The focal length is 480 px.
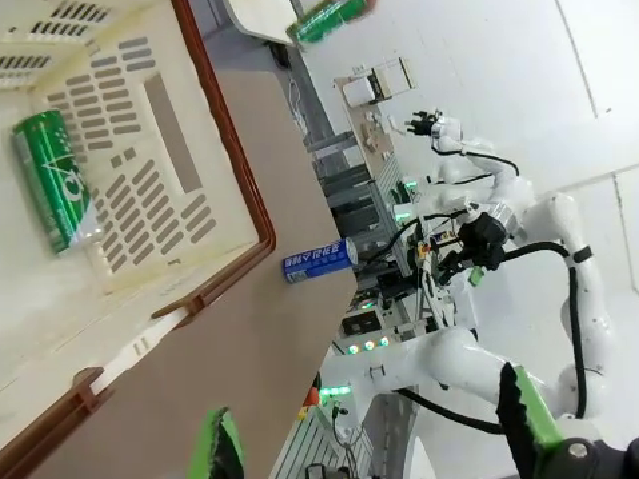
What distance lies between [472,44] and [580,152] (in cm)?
135.1

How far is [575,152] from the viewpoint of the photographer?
3.841 metres

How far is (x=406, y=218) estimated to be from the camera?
2.705 m

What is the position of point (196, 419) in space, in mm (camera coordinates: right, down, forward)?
(-147, 213, 535)

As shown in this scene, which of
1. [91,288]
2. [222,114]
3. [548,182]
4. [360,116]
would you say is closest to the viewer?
[222,114]

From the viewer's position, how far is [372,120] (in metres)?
2.998

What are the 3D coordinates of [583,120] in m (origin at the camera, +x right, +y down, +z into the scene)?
(2.300, -1.062, 3.713)

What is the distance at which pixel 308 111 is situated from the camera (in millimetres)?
4215

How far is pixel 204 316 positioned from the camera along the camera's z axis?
24.33 inches

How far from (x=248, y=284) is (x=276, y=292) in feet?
0.298

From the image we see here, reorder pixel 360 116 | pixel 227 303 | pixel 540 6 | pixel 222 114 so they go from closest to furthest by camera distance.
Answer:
pixel 222 114
pixel 227 303
pixel 360 116
pixel 540 6

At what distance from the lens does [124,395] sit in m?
0.448

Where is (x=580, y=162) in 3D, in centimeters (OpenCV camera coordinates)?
(232.9, -71.2, 385.3)

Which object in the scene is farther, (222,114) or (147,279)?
(147,279)

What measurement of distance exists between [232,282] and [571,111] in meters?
4.233

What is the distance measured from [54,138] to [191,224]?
15.4 centimetres

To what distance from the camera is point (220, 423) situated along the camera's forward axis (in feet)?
0.406

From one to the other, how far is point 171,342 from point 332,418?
70.0cm

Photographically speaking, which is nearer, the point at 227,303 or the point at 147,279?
the point at 147,279

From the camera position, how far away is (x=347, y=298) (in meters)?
1.148

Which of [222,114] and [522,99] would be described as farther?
[522,99]

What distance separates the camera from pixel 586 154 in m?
3.807

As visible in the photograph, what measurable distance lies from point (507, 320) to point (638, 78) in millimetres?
2553
